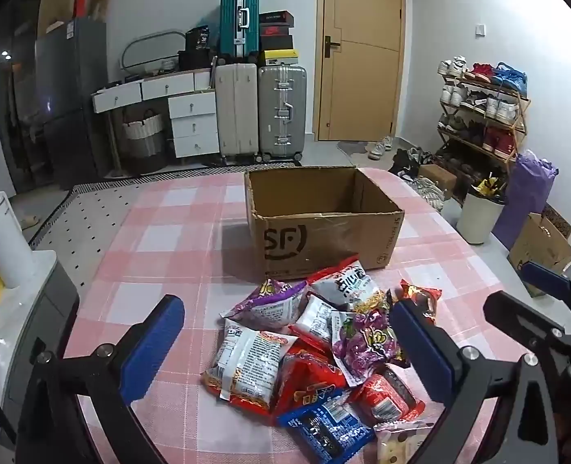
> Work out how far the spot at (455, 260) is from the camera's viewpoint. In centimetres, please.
Along the camera's viewing axis, the spot at (455, 260) is 42.9 centimetres out.
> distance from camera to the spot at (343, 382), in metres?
The depth of the spot at (343, 382) is 0.214 metres.
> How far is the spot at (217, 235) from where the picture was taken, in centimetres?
The camera sees the spot at (217, 235) at a depth of 47.8 centimetres.
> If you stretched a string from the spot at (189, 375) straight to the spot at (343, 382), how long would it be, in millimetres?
From the spot at (189, 375) to the spot at (343, 382) it is 177 millimetres.
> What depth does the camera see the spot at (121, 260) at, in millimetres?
From the viewpoint of this photo, the spot at (121, 260) is 403 millimetres away.
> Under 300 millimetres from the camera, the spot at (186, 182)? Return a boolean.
False
